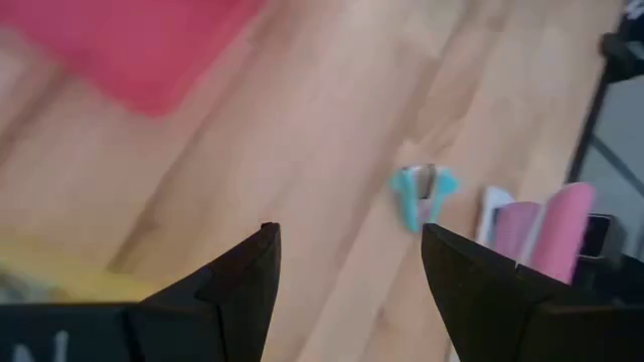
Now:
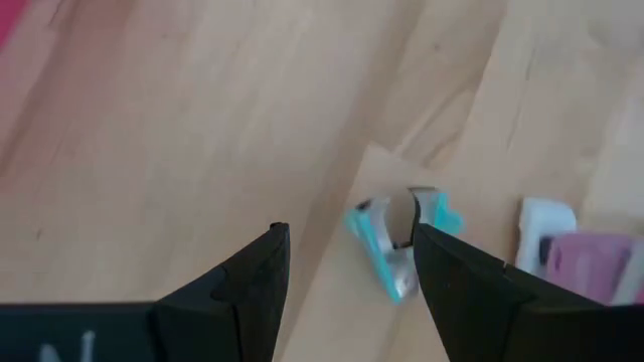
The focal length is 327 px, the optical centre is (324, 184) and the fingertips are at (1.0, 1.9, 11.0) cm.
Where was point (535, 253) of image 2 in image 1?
[490, 218]
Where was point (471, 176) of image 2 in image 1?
[458, 167]
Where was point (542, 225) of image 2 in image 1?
[494, 202]
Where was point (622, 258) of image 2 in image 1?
[533, 218]
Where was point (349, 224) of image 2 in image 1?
[392, 183]
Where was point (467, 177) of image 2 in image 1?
[456, 167]
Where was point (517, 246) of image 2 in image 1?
[480, 214]
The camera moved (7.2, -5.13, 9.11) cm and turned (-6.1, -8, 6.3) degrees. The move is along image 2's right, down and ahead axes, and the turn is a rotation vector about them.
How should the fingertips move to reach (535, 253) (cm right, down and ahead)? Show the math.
Match in image 1: (490, 218)
Lens distortion: small
Corrected for the turn = (490, 218) rotated by (6.1, 8, -6.3) degrees = (553, 162)
Shift in y = 162 - 253 = -91 px
Pixels from centre = 162 - 184 = -22 px
Depth = (focal length · move down - pixels from centre · move ahead) / shift = (327 · (-5.13) - (-22) · 9.11) / (-91) = (-1677.51 - (-200.42)) / (-91) = -1477.09 / (-91) = 16.2 cm
Right of the camera ≈ 10.6 cm
Down from the camera ≈ 3.5 cm
From the fingertips = (right, down, depth) - fingertips = (10.6, 3.5, 16.2) - (1.0, 1.9, 11.0) = (9.6, 1.6, 5.2) cm
Between the fingers? no
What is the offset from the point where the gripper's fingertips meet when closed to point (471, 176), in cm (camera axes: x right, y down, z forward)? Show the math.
Match in image 1: (458, 167)
Lens distortion: small
Corrected for the turn = (458, 167) rotated by (6.1, 8, -6.3) degrees = (512, 111)
Shift in y = 111 - 176 = -65 px
Pixels from centre = 111 - 184 = -73 px
Depth = (focal length · move down - pixels from centre · move ahead) / shift = (327 · (-5.13) - (-73) · 9.11) / (-65) = (-1677.51 - (-665.03)) / (-65) = -1012.48 / (-65) = 15.6 cm
Right of the camera = (x - centre x) · depth / focal length = (471 - 324) · 15.6 / 327 = 7.0 cm
Down from the camera = (y - centre y) · depth / focal length = (176 - 184) · 15.6 / 327 = -0.4 cm
From the fingertips = (right, down, depth) - fingertips = (7.0, -0.4, 15.6) - (1.0, 1.9, 11.0) = (6.0, -2.3, 4.6) cm
Between the fingers? no
